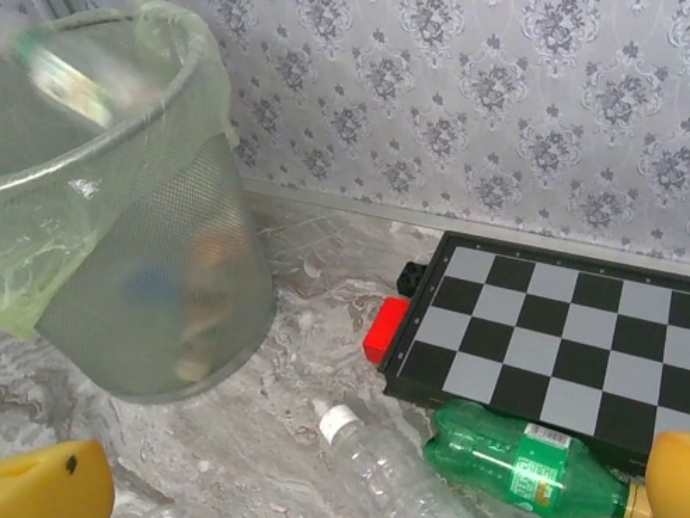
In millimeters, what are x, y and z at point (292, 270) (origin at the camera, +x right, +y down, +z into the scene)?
(-60, 13, 636)

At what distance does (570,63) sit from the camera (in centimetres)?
47.0

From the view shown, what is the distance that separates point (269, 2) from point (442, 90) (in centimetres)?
20.3

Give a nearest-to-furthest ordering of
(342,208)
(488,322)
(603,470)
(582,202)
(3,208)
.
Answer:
(3,208) → (603,470) → (488,322) → (582,202) → (342,208)

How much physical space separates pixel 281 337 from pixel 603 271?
322 millimetres

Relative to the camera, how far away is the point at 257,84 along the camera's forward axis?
0.665 metres

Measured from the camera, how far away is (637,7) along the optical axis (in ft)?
1.358

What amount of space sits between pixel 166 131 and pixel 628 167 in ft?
1.371

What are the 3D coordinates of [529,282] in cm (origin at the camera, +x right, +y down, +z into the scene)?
(17.3, 2.2, 50.5)

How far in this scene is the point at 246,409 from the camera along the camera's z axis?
1.705 ft

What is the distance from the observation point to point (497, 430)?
39.8 cm

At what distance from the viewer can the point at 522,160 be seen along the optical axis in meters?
0.565

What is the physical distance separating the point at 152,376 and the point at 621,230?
493 mm

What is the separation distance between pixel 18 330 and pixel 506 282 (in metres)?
0.411

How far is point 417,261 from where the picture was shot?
60.7cm

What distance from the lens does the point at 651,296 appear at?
18.36 inches

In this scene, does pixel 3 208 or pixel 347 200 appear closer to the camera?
pixel 3 208

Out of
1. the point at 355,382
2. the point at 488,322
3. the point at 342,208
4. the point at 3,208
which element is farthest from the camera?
the point at 342,208

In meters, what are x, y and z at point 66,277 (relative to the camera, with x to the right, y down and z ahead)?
(-0.191, 0.012, 0.385)

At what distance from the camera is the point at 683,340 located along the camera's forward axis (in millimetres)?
432

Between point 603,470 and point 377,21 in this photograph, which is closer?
point 603,470

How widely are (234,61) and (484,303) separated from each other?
409 mm
